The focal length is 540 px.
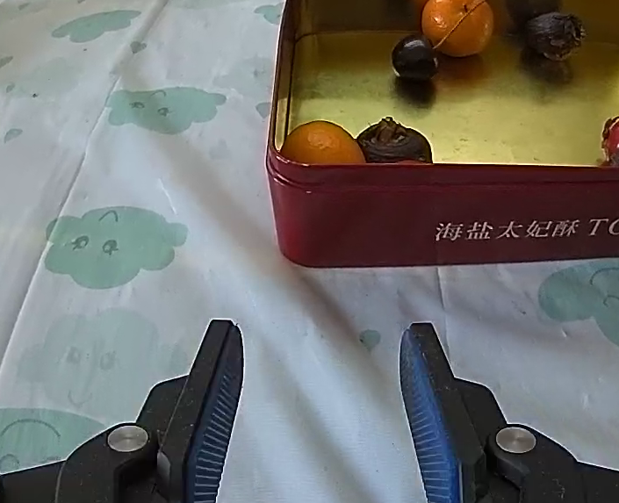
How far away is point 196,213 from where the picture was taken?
8.98 inches

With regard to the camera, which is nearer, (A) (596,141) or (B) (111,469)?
(B) (111,469)

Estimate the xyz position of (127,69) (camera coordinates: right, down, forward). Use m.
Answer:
(-0.112, -0.109, 0.303)

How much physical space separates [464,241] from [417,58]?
0.399ft

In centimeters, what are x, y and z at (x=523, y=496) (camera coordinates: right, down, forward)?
(3.0, 3.6, 6.8)

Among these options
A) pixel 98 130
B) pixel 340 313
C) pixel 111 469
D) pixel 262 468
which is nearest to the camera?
pixel 111 469

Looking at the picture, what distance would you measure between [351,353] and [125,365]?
0.081m

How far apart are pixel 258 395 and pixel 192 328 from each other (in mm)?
36

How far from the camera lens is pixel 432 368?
103 mm

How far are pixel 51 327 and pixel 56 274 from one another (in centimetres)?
2.7

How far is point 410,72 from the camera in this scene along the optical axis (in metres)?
0.272

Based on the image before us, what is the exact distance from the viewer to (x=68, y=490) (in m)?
0.066

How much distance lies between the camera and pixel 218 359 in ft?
0.341

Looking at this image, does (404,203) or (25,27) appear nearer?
(404,203)

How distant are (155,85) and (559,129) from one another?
22.4 cm

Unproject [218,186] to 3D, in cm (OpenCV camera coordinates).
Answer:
(-4.1, -2.9, 23.8)

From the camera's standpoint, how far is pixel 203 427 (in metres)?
0.087

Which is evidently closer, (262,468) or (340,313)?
(262,468)

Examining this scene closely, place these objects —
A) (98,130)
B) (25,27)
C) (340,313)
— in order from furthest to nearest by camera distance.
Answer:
1. (25,27)
2. (98,130)
3. (340,313)

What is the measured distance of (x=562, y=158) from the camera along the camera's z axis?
239 mm

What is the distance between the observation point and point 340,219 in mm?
187

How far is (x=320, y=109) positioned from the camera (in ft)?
0.880
